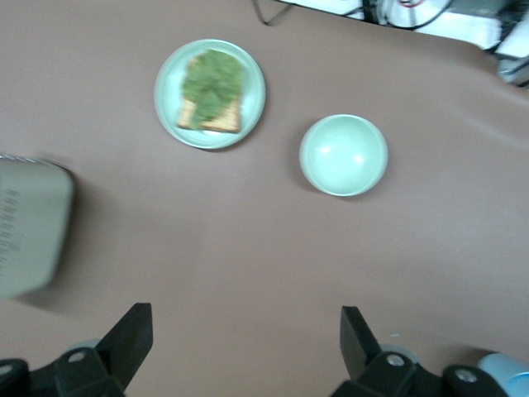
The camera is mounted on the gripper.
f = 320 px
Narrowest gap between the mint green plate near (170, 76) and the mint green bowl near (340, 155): 90 millimeters
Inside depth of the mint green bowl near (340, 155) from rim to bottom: 39 millimeters
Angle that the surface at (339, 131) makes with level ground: 44 deg
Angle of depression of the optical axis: 84 deg
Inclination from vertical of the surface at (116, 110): 90 deg
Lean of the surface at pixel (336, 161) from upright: 88 deg
